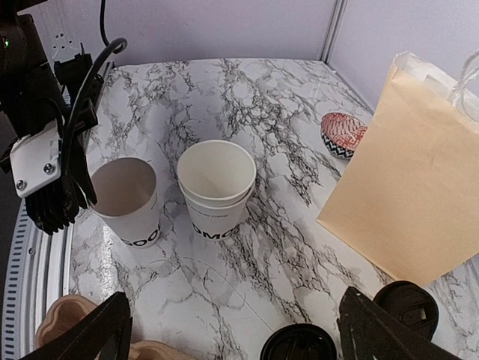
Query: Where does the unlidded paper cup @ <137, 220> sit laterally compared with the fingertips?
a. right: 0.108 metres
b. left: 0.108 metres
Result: b.
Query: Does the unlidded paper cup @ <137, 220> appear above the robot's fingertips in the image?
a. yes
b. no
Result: a.
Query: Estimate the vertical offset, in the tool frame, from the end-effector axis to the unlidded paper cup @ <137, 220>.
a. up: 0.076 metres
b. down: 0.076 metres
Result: b.
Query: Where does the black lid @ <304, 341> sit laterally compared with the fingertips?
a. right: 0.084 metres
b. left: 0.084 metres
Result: a.
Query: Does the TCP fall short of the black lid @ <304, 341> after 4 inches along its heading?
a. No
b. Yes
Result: a.
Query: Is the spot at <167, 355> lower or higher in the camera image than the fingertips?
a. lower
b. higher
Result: a.
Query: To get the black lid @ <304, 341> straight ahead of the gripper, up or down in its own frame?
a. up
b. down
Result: b.
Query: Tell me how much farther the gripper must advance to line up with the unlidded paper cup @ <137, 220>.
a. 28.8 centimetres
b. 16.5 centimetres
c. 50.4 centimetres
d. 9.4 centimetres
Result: b.
